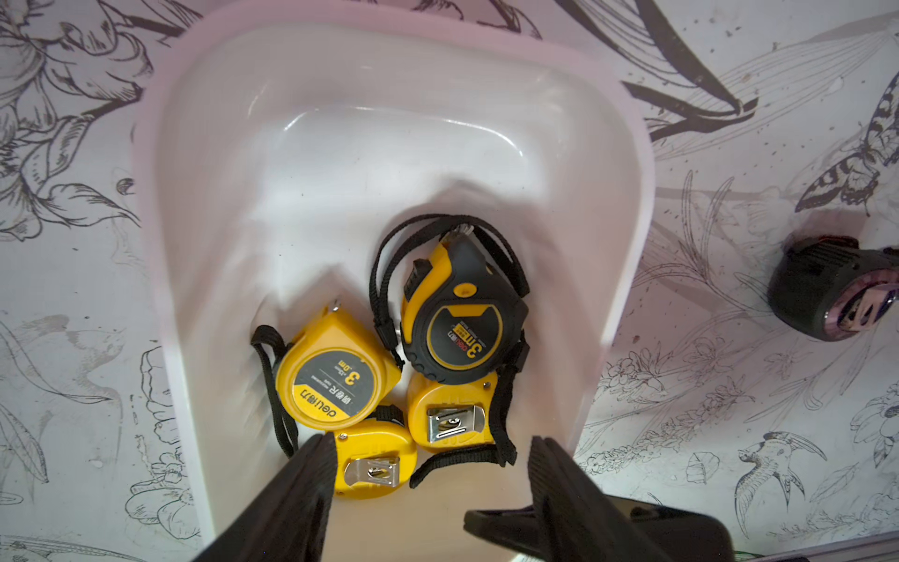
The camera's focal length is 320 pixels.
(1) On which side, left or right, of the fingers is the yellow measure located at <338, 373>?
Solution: Left, no doubt.
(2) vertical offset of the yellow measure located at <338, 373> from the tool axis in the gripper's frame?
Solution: It's 2.5 cm down in the gripper's frame.
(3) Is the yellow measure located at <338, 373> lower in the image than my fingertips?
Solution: No.
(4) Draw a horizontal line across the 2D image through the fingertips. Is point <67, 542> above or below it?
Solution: In the 2D image, point <67, 542> is below the fingertips.
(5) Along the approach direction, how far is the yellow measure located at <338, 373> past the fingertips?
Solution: Estimated 5.9 cm.
